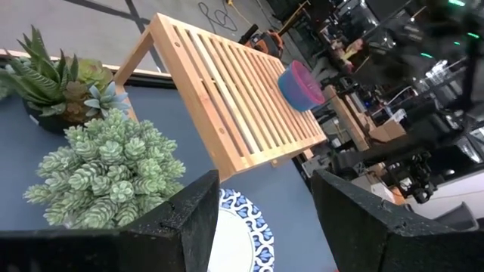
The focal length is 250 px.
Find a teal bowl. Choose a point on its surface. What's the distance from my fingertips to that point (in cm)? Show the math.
Where the fingertips would meet: at (267, 181), depth: about 11.0 cm
Teal bowl: at (291, 92), depth: about 52.9 cm
Forward = object depth - fingertip depth = 52.9 - 11.0 = 41.9 cm
Right of the fingertips: about 9.2 cm
Down from the fingertips: about -11.9 cm
Total distance = sqrt(forward^2 + right^2 + down^2) = sqrt(41.9^2 + 9.2^2 + (-11.9)^2) = 44.5 cm
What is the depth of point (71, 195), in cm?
22.2
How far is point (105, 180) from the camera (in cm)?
22.7
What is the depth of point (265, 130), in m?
0.400
